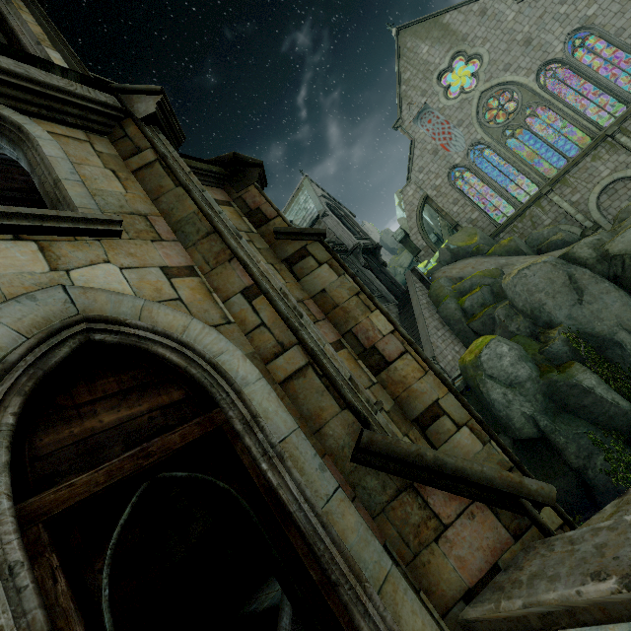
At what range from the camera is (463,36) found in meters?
26.7

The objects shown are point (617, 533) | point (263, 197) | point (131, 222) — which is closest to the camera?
point (617, 533)

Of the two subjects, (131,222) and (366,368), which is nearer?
(131,222)

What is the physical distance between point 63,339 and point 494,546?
4053 mm

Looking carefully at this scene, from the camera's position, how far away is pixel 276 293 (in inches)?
153

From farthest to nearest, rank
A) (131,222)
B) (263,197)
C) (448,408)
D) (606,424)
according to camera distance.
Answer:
(606,424)
(263,197)
(448,408)
(131,222)

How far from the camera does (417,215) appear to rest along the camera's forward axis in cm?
3106

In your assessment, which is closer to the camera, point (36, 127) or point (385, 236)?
point (36, 127)

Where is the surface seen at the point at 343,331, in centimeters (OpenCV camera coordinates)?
(50, 29, 557)

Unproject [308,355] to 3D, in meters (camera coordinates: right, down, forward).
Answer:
(-0.08, 0.44, 3.50)

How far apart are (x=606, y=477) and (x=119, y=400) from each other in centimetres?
1558

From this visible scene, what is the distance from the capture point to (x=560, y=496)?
11.8 meters

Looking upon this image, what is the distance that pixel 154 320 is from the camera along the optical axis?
2957 millimetres

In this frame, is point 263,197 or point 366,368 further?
point 263,197

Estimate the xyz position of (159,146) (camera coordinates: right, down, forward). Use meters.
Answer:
(-2.23, -2.42, 4.51)

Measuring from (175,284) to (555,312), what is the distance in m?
15.6

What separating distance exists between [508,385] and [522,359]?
4.16ft

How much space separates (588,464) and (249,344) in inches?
556

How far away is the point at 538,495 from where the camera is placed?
2.91 meters

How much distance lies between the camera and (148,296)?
3.17 m

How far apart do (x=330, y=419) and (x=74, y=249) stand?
3015 millimetres

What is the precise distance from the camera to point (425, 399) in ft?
16.9

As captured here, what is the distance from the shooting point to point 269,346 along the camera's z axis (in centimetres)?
354
